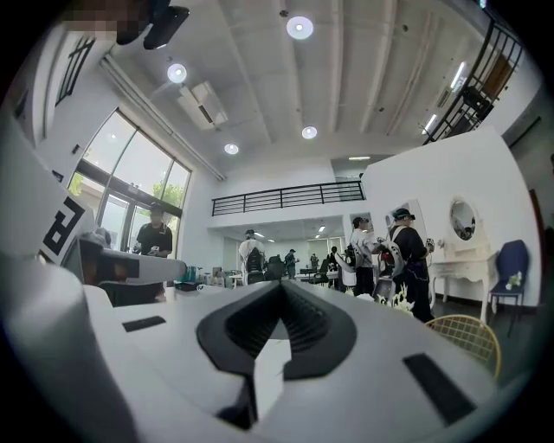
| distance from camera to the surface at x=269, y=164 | 5.27 metres |
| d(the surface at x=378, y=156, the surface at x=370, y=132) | 1.28 metres |
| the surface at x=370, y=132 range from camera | 4.55 metres |
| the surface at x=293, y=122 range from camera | 4.52 metres |
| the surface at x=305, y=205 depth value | 4.32 metres |
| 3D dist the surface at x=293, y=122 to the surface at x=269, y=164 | 2.01 metres |
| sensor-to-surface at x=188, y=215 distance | 4.10 metres |
